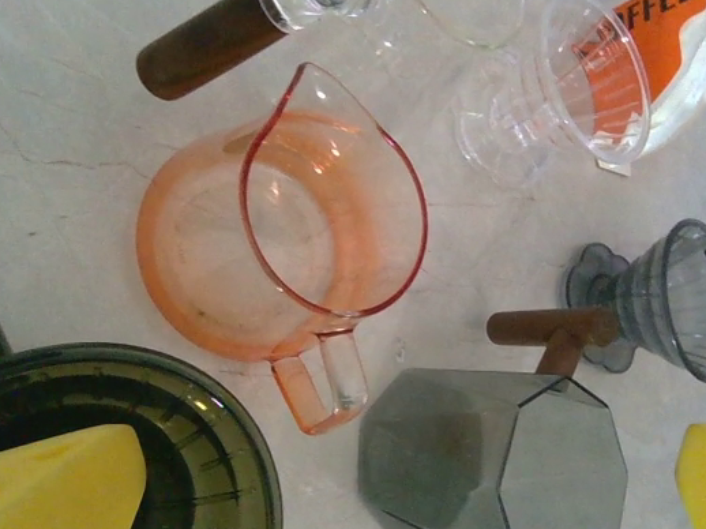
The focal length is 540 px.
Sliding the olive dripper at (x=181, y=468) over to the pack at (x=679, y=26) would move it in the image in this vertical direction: up.
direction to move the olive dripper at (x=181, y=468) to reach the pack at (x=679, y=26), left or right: right
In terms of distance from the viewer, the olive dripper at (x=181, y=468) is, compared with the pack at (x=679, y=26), closer.
